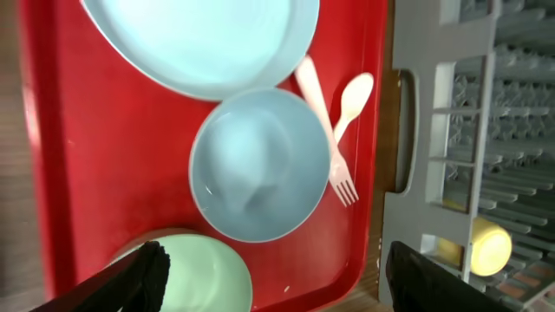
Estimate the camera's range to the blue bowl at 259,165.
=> 262 millimeters
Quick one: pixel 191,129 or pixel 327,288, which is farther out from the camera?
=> pixel 327,288
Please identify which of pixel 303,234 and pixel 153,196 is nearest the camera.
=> pixel 153,196
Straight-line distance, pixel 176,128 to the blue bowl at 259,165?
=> 80 millimeters
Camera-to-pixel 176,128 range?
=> 224 millimeters
